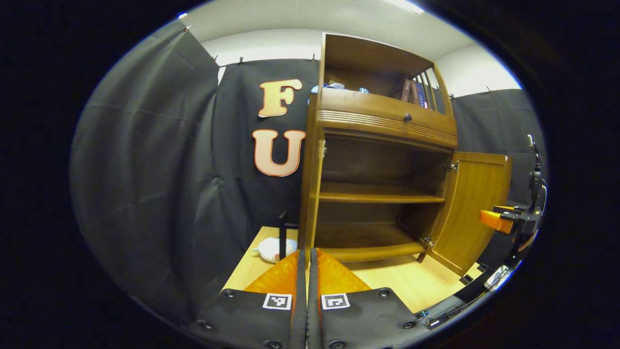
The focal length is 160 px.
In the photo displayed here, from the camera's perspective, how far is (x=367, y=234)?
29.76 inches

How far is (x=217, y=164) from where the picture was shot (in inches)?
35.60

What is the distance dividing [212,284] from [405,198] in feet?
4.09

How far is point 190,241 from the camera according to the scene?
64.8 cm

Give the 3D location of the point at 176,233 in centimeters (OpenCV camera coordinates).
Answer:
(-70.1, 34.9, 56.2)

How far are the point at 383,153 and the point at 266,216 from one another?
87.3 centimetres

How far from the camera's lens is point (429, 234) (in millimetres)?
537

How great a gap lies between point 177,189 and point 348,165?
917 millimetres

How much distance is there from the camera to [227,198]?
957 mm

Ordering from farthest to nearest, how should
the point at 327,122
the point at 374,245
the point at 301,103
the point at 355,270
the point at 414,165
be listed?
the point at 301,103, the point at 414,165, the point at 374,245, the point at 355,270, the point at 327,122

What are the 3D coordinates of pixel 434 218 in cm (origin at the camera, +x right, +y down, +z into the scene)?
(56.0, 22.0, 53.2)

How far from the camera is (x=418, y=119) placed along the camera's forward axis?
43.6 centimetres

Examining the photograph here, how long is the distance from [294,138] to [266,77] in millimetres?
590

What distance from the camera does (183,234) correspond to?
2.010ft

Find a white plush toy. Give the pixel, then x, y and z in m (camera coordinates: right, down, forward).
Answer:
(274,248), at (-0.148, 0.350, 0.590)

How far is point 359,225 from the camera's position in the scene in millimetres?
873

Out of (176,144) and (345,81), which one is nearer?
(176,144)

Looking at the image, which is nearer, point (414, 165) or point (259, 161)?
point (414, 165)
